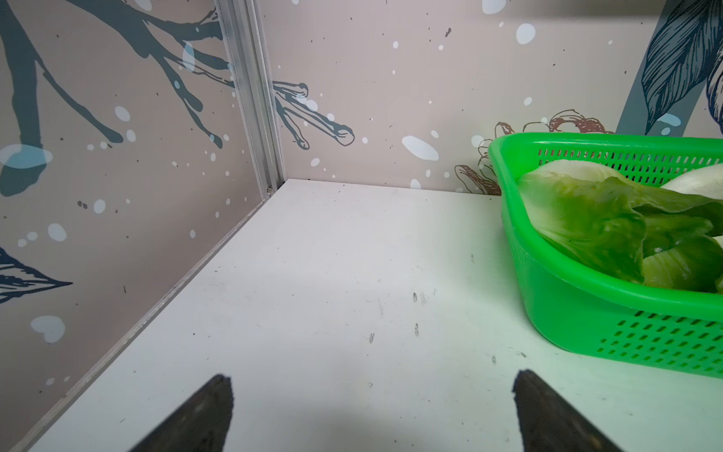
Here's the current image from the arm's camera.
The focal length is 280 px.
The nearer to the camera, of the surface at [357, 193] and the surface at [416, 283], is the surface at [416, 283].
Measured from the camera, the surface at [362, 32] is 16.3 inches away.
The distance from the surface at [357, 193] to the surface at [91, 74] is 12.5 inches.
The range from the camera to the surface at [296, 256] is 13.2 inches.
